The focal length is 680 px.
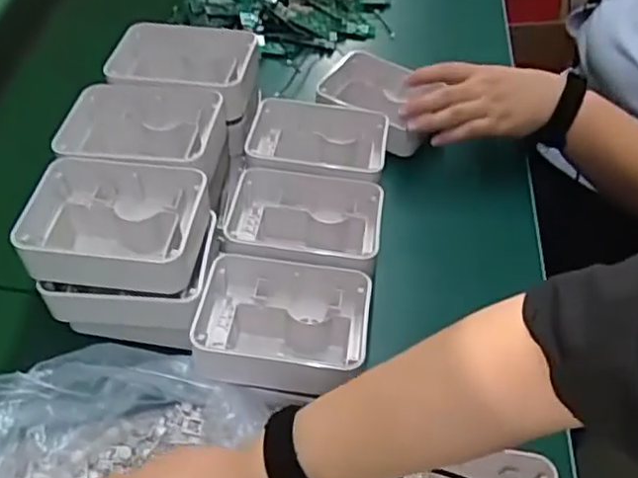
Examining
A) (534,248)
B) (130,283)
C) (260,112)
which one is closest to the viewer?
(130,283)

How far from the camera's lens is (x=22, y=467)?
18.63 inches

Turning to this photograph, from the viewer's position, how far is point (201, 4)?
2.798 ft

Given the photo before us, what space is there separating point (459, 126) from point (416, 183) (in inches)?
3.14

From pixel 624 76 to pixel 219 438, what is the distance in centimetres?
61.8

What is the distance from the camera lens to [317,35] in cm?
85.1

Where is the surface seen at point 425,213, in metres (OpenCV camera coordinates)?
(0.116, -0.027, 0.746)

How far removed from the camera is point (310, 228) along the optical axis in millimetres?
584

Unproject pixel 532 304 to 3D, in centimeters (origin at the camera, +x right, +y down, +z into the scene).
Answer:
(10.6, 3.3, 34.2)

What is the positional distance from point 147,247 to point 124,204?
63mm

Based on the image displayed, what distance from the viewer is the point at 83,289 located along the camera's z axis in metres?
0.506

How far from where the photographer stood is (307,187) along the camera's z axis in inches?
23.97

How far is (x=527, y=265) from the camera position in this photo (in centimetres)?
77.2

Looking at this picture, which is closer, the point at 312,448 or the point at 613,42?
the point at 312,448

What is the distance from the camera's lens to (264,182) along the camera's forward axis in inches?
23.93

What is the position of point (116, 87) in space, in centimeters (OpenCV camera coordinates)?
(-17.7, -13.2, 59.5)

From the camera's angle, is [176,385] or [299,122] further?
[299,122]

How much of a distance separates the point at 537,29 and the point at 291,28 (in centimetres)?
96.7

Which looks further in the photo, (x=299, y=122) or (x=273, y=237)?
(x=299, y=122)

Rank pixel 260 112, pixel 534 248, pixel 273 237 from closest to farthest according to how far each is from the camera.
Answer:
pixel 273 237, pixel 260 112, pixel 534 248

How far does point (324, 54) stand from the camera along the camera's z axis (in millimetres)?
852

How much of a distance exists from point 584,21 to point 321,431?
28.63 inches

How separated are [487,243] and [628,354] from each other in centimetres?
48.3
